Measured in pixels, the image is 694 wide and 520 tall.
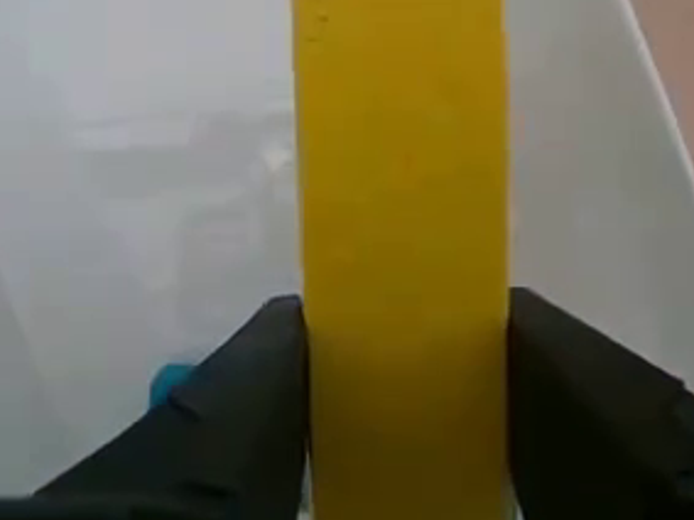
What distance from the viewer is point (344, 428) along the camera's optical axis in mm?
95

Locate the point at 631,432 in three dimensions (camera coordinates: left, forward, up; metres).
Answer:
(-0.024, 0.070, -0.015)

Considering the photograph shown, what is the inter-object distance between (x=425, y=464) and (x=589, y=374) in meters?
0.025

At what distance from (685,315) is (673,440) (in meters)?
0.118

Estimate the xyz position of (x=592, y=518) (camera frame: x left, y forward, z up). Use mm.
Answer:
(-23, 76, -24)

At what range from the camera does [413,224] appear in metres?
0.093

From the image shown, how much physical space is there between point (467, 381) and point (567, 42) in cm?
10.2

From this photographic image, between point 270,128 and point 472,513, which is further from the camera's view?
point 270,128

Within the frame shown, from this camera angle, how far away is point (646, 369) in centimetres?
8.3

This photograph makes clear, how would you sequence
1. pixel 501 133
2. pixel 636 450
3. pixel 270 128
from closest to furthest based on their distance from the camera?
1. pixel 636 450
2. pixel 501 133
3. pixel 270 128

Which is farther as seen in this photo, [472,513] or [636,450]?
[472,513]

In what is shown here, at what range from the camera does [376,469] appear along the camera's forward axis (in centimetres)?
9.6

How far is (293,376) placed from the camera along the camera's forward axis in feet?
0.281

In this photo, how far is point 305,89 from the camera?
90 millimetres

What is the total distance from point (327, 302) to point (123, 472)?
0.116 feet

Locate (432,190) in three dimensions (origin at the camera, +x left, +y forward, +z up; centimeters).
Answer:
(-1.0, 9.2, 0.8)

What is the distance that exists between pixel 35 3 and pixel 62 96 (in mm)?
21

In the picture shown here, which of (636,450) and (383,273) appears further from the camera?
(383,273)

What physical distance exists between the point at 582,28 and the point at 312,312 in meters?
0.109

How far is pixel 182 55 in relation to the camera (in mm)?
171

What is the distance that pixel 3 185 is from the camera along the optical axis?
0.572 ft

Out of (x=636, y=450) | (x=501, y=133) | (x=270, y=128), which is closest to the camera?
(x=636, y=450)

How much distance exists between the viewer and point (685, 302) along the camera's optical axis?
17.6cm
